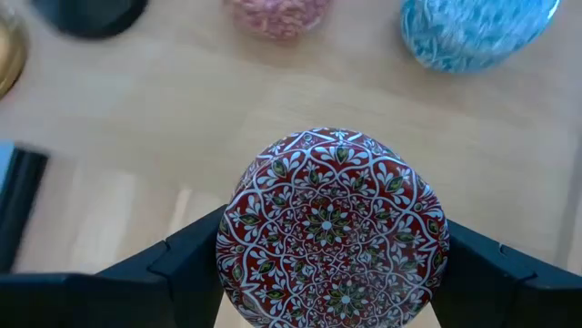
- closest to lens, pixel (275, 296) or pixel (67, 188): Pixel (275, 296).
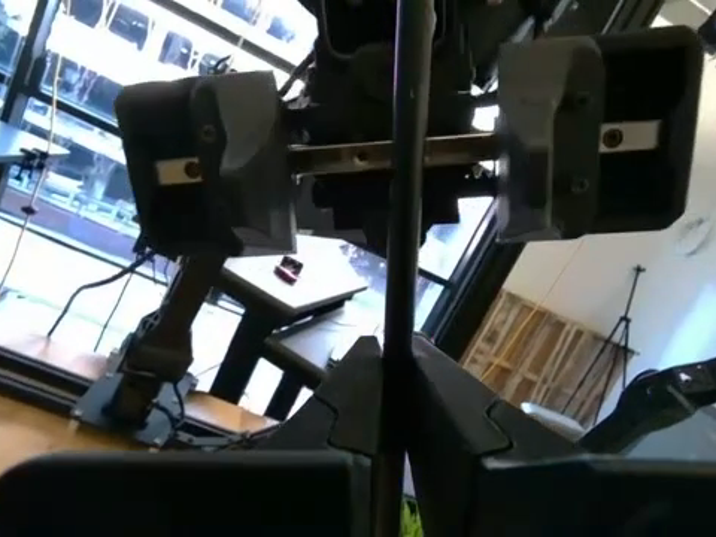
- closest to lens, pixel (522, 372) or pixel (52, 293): Pixel (52, 293).
